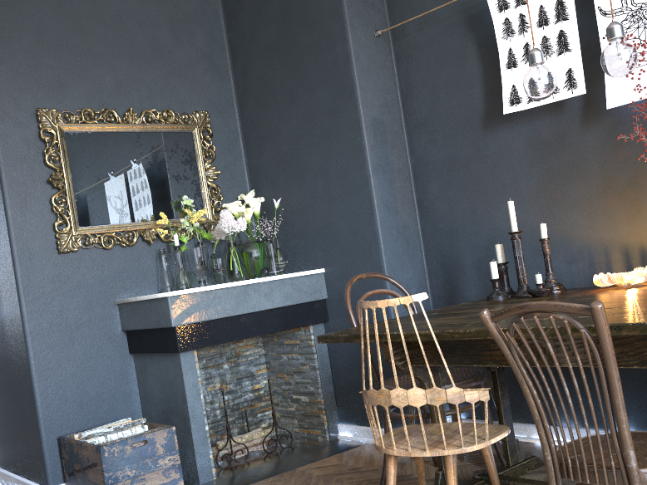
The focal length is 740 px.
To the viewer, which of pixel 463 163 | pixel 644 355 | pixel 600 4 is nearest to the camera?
pixel 644 355

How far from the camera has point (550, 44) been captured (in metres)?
3.19

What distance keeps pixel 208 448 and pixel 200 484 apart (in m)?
0.18

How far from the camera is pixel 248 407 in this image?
173 inches

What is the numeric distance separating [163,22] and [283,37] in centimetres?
76

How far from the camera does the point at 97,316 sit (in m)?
3.93

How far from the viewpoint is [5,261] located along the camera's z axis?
3800 mm

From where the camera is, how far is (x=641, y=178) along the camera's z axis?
3031 mm

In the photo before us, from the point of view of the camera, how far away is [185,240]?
13.9ft

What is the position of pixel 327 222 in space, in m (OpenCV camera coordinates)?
(0.02, -0.11, 4.10)

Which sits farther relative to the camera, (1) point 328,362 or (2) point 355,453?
(1) point 328,362

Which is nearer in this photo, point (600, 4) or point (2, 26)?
point (600, 4)

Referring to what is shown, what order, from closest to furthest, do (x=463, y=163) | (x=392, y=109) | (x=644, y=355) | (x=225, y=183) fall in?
1. (x=644, y=355)
2. (x=463, y=163)
3. (x=392, y=109)
4. (x=225, y=183)

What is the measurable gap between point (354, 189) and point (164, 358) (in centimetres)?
132

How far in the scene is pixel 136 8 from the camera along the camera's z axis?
14.2 ft

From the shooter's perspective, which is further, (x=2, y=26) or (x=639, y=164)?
(x=2, y=26)

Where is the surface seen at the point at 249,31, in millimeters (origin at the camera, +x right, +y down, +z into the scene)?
(-450, -1269, 4498)

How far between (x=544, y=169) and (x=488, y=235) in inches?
17.4

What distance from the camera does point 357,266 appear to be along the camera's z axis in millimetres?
3947

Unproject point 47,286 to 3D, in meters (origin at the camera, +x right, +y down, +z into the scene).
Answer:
(-1.43, 0.23, 3.78)

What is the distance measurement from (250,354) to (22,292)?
4.56 ft

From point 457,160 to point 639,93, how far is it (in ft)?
3.35

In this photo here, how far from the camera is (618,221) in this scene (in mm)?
3121
